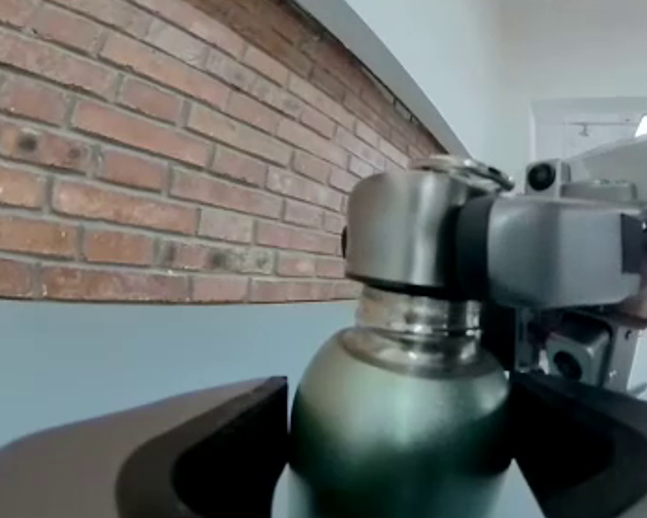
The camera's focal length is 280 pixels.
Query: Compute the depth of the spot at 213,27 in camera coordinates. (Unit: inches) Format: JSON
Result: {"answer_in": 17.2}
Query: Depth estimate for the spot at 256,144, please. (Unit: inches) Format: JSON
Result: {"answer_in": 21.6}
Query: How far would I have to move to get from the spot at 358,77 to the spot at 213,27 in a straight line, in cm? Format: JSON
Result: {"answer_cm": 42.1}
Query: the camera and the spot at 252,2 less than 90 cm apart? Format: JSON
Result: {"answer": true}
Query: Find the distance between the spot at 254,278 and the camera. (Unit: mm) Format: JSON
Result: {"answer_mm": 584}
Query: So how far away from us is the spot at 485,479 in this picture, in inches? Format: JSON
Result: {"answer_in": 3.0}
